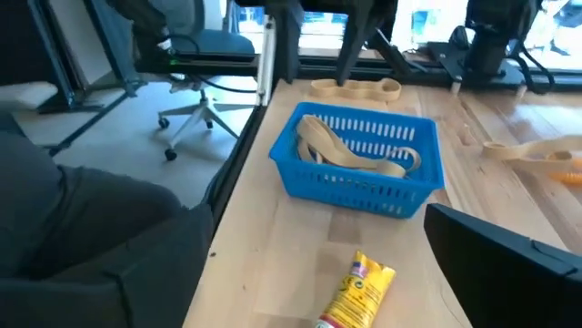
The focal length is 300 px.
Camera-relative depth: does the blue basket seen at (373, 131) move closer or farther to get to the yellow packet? closer
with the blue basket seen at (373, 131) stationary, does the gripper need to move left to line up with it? no
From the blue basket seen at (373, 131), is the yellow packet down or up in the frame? down
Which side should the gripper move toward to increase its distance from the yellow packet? left
